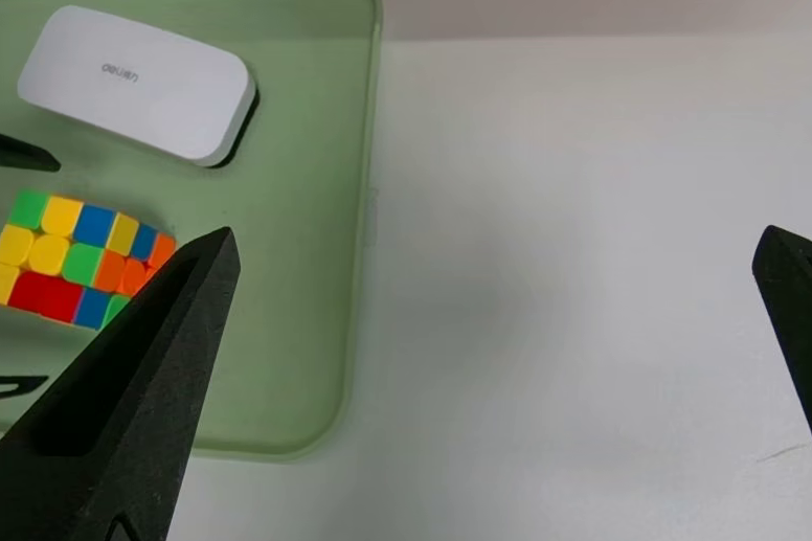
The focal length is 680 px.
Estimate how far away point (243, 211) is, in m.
0.360
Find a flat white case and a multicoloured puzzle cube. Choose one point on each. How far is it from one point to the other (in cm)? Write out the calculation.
Flat white case: pixel (136, 85), depth ≈ 35.0 cm
Multicoloured puzzle cube: pixel (73, 260), depth ≈ 30.6 cm
Offset in the image plane ≈ 9.2 cm
Depth offset = 35.0 - 30.6 = 4.4 cm
Distance = √(offset in the image plane² + depth offset²) = √(9.2² + 4.4²) = 10.2 cm
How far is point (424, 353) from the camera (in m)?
0.332
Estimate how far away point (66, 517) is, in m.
0.065
